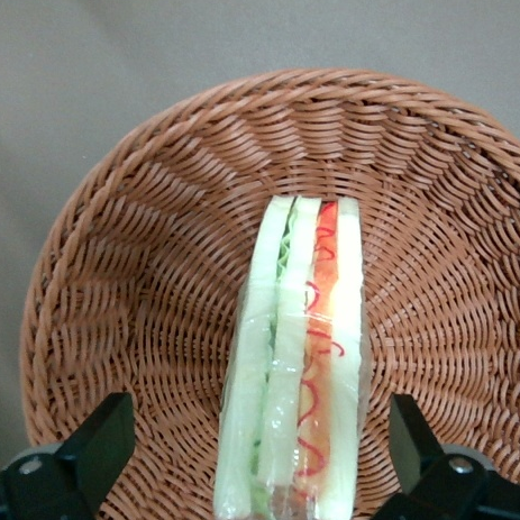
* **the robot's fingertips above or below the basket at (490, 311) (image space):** below
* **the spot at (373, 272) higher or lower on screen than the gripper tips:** higher
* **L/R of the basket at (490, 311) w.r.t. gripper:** right
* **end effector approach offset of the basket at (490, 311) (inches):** 3.7
